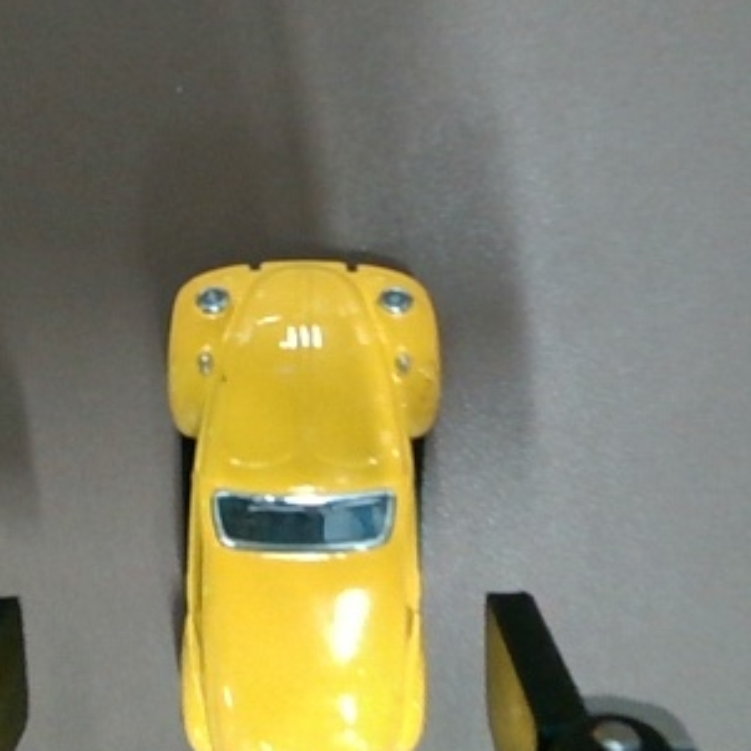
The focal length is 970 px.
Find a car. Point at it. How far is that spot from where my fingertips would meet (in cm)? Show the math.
Where the fingertips would meet: at (256, 622), depth ≈ 16.4 cm
Car: at (295, 532), depth ≈ 14.6 cm
Ahead = object depth - fingertip depth = 14.6 - 16.4 = -1.8 cm
Right of the fingertips ≈ 0.7 cm
Down from the fingertips ≈ -2.0 cm
Distance = √(ahead² + right² + down²) = √((-1.8)² + 0.7² + (-2.0)²) = 2.8 cm
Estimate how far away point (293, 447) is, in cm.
14.8
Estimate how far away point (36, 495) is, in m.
0.183
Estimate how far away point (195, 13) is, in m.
0.166
